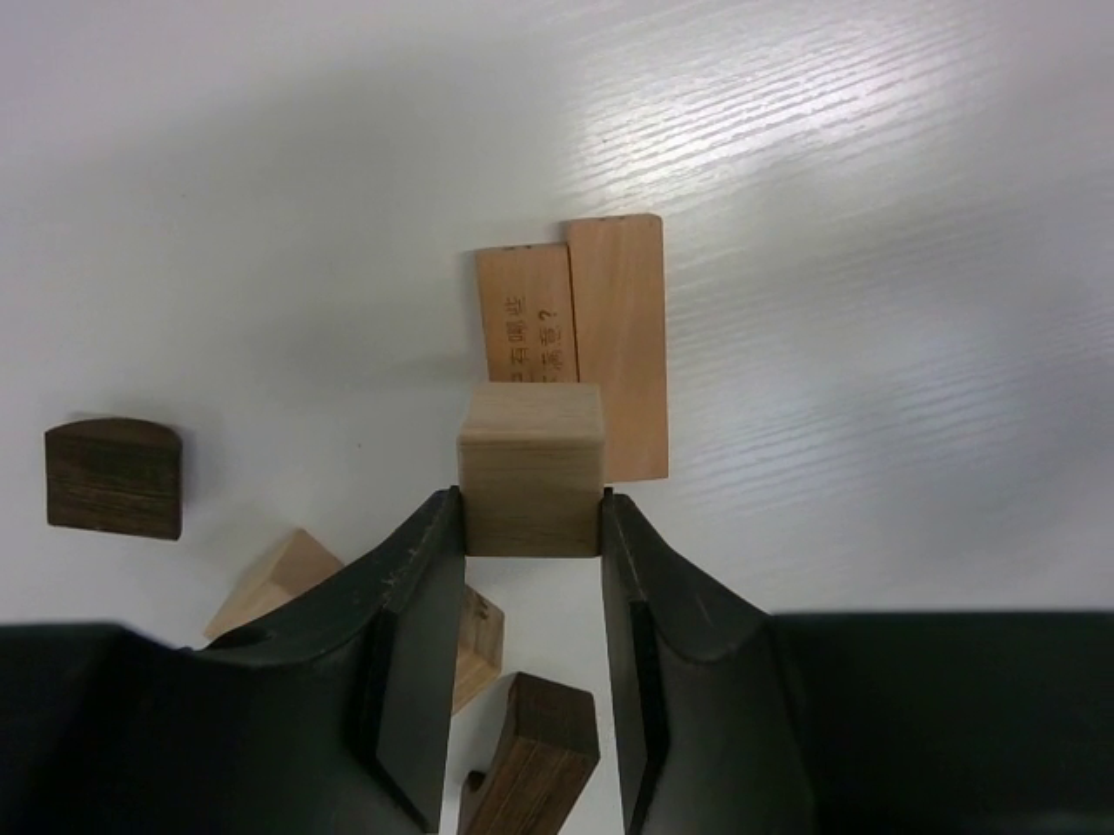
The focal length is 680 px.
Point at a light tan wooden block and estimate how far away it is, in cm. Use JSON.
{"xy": [531, 439], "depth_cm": 13.5}
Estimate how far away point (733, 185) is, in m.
0.184
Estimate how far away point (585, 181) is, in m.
0.183
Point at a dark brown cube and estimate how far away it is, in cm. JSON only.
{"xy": [114, 468], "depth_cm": 18.9}
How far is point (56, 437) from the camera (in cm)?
18.5
